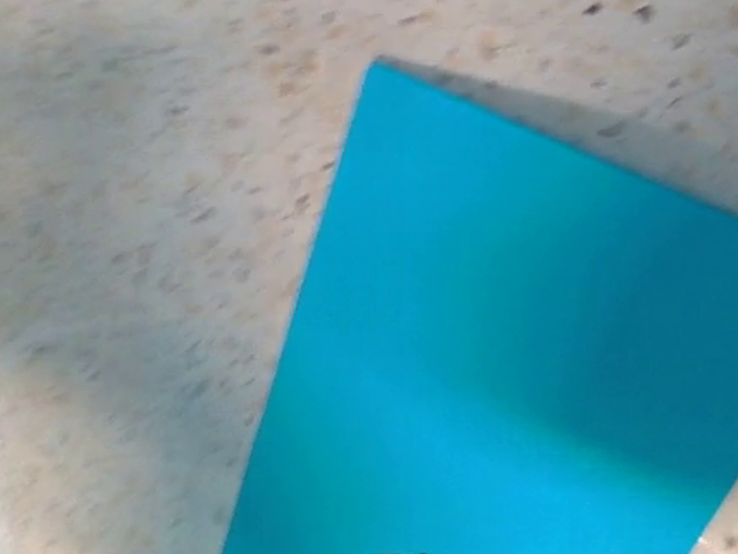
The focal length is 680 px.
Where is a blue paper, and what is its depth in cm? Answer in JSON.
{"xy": [544, 355], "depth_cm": 12.3}
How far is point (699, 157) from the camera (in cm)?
10.4
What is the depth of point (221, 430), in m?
0.176
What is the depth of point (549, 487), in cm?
12.6
